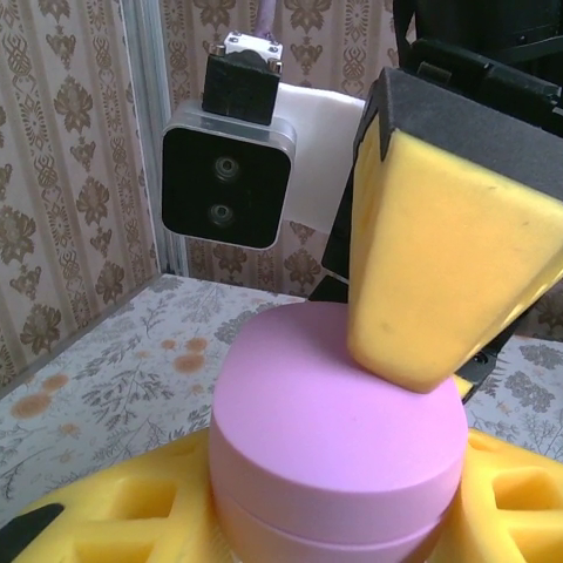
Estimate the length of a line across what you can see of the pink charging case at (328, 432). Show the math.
Real size ≈ 3.6 cm
Edge pixels: (210, 432), (467, 432)
Size in pixels = 467 - 210 = 257 px
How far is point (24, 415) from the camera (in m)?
0.507
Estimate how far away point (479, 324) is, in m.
0.068
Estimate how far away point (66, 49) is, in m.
0.586
